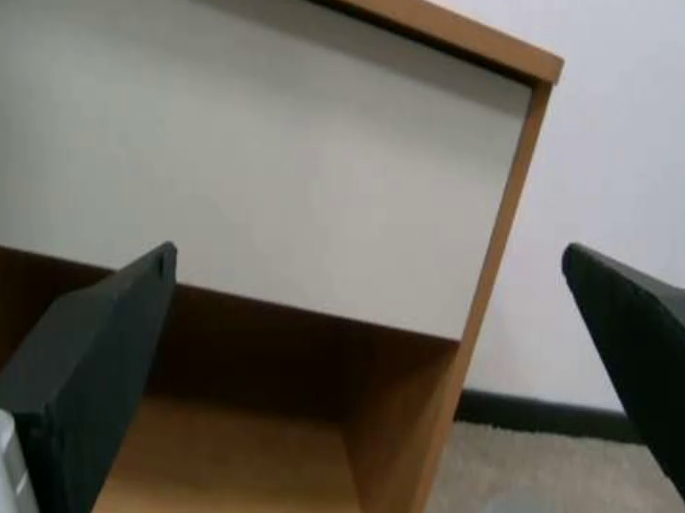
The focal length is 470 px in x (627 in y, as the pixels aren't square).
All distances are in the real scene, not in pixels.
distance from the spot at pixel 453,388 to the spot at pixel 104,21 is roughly 29.9 cm
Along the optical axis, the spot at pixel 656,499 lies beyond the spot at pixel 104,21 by 59.7 cm.
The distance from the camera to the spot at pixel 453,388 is 36.5 cm.
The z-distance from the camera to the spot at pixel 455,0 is 60.5 cm.
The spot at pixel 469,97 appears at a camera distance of 29.3 cm.
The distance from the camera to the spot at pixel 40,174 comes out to 25.8 cm.
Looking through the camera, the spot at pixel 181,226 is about 28.5 cm away.
